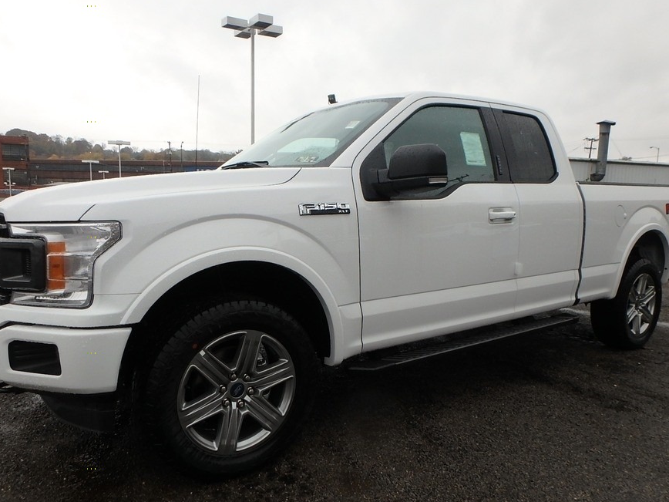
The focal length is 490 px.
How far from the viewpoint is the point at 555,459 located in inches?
102

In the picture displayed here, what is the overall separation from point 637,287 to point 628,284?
0.23 m

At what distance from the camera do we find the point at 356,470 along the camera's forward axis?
244cm

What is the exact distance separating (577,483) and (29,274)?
8.76ft

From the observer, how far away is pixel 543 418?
306 cm

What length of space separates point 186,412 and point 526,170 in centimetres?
282

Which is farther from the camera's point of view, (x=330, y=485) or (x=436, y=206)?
(x=436, y=206)

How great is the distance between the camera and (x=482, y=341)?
10.5 ft

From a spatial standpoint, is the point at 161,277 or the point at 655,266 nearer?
the point at 161,277

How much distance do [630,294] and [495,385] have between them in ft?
5.56

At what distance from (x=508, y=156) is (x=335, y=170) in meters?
1.54

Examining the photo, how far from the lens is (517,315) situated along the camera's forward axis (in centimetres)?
346

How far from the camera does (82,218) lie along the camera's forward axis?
1.97m

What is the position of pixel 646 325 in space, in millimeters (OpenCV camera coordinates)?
(2881, 692, 4553)

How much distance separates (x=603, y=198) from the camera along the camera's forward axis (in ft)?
13.1

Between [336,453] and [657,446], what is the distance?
1792 millimetres

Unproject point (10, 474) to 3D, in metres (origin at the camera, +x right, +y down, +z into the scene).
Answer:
(-1.58, 1.09, 2.34)

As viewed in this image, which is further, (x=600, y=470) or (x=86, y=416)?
(x=600, y=470)

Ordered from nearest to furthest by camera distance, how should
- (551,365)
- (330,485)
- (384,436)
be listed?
(330,485) → (384,436) → (551,365)

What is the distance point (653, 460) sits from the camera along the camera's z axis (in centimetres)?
259

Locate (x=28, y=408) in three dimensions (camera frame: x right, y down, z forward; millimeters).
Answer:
(-1973, 1013, 3102)

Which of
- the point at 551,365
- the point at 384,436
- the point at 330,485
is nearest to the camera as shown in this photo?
the point at 330,485

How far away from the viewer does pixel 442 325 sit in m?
3.02
